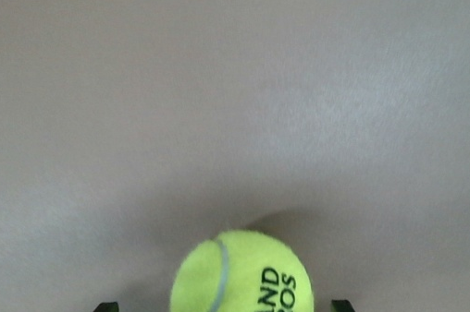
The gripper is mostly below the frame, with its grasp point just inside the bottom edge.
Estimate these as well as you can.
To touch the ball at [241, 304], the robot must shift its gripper 0.8 centimetres to the right, 0.8 centimetres up and 1.2 centimetres back.
